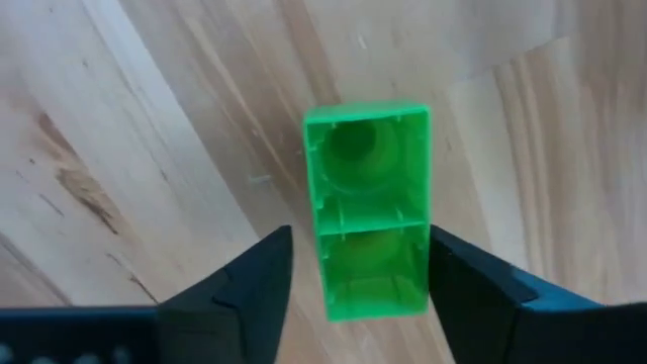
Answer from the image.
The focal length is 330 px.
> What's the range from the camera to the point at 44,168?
About 122 millimeters
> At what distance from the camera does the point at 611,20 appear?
About 111 millimeters
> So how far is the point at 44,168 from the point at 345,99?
About 116 millimeters
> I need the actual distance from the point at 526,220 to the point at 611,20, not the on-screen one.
About 77 millimeters
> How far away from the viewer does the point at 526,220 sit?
About 137 millimeters
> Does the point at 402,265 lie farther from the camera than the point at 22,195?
No
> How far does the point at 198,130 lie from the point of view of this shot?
About 119 millimeters
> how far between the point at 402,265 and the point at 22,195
About 145 millimeters
